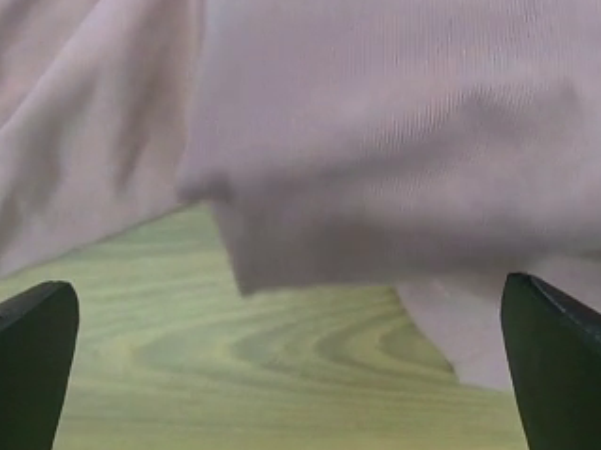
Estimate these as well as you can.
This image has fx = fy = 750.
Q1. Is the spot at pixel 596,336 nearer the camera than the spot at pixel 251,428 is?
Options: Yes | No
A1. Yes

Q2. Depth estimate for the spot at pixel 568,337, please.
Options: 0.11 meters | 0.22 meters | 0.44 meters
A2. 0.11 meters

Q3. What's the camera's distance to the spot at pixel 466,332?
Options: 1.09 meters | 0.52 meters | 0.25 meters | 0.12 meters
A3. 0.25 meters

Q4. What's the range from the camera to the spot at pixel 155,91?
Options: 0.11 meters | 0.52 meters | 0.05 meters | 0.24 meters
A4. 0.24 meters

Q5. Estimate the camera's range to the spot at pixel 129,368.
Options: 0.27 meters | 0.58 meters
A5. 0.27 meters

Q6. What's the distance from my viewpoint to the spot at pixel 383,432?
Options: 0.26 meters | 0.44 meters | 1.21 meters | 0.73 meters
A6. 0.26 meters

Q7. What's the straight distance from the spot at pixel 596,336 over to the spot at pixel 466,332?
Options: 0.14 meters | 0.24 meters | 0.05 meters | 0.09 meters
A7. 0.14 meters

